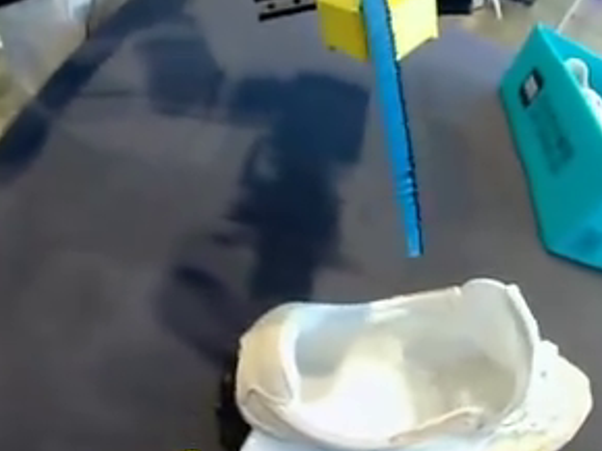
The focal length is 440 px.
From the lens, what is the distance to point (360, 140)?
496 millimetres

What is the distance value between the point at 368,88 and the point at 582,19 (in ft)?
16.968

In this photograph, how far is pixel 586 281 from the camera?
433 millimetres

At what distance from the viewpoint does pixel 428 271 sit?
39.6cm

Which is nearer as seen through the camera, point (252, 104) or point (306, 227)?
point (306, 227)

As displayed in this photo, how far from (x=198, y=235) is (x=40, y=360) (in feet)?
0.557

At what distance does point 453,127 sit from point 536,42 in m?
0.213

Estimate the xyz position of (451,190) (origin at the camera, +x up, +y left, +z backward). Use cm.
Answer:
(4.3, -16.8, -47.4)

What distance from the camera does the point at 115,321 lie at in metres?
0.313

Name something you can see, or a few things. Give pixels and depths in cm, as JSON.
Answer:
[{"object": "shoe", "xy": [397, 377], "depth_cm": 26.8}, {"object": "insole", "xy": [376, 19], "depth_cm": 10.4}]

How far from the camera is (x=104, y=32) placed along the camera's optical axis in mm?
572

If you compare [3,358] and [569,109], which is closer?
[3,358]

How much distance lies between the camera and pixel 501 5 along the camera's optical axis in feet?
11.623

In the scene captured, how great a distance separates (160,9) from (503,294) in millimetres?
677

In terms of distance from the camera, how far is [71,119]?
44.3 cm

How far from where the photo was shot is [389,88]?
11.4 centimetres

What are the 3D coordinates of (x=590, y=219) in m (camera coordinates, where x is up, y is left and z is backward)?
(0.018, -0.302, -0.390)

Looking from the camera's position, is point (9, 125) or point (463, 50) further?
point (463, 50)
